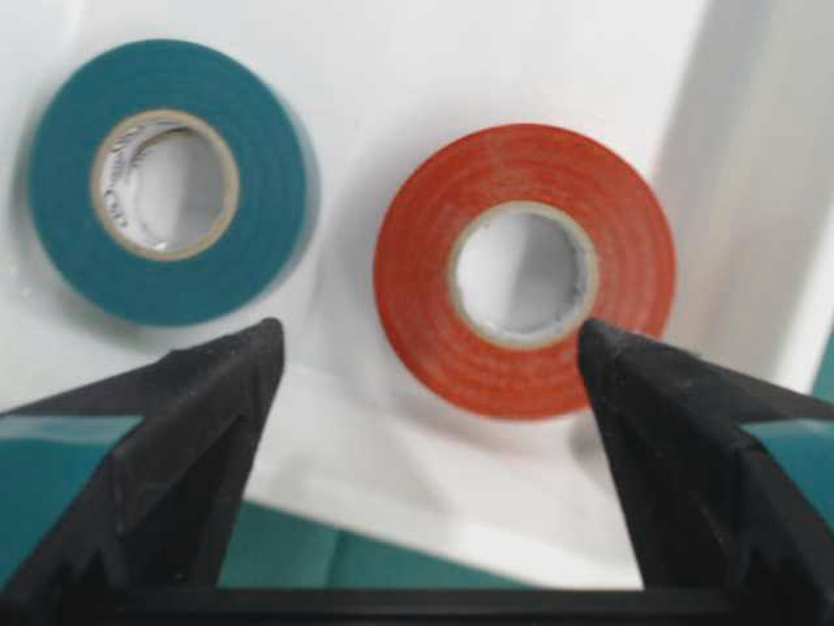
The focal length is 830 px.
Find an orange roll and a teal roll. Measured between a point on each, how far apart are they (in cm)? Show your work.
Orange roll: pixel (417, 274), depth ≈ 20.2 cm
Teal roll: pixel (267, 170), depth ≈ 20.5 cm
Gap in the image plane ≈ 4.5 cm
Depth gap = 20.5 - 20.2 = 0.3 cm
Total distance = √(gap in the image plane² + depth gap²) = √(4.5² + 0.3²) = 4.5 cm
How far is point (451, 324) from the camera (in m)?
0.203
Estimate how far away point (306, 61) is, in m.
0.219
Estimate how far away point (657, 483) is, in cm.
13.4
